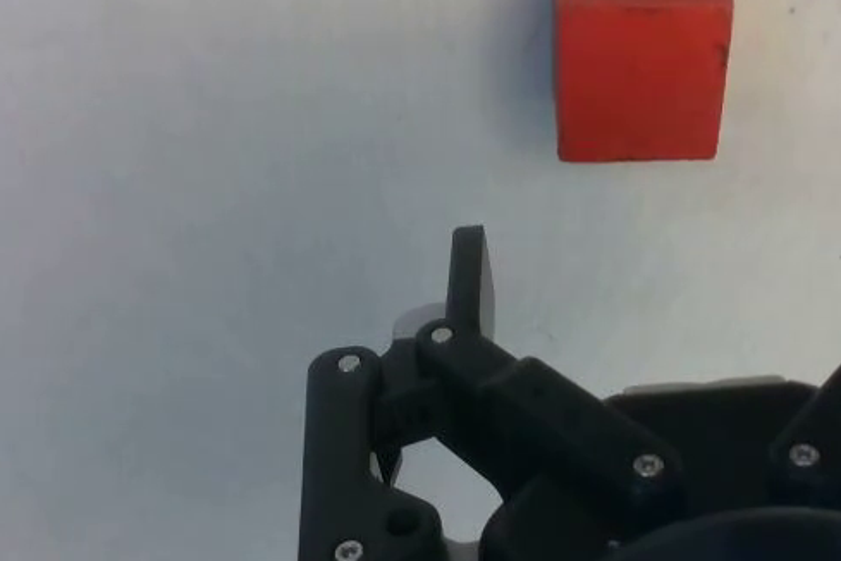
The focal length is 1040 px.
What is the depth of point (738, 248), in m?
0.406
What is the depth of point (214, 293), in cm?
41.5
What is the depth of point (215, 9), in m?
0.337
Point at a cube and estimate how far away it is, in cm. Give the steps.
Location: (642, 50)
Edges: (554, 53), (728, 53)
Size in pixels = 728 - 554 = 174 px
True size: about 4.9 cm
Depth = focal length * true size / size in pixels = 1040 * 4.9 / 174 = 29.3 cm
